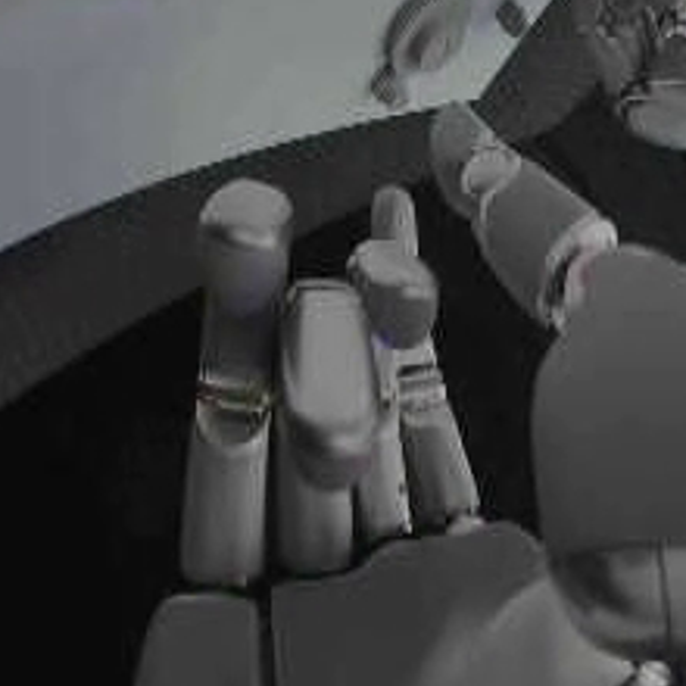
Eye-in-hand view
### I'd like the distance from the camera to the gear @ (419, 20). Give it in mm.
It's about 199mm away.

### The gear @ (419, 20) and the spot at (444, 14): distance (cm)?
~1.7cm

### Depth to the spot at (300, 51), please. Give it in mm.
It's roughly 191mm from the lens.

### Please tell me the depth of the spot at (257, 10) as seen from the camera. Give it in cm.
It's roughly 15.6cm from the lens.

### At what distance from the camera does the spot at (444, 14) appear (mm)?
Roughly 201mm.

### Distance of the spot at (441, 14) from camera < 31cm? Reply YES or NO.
YES.

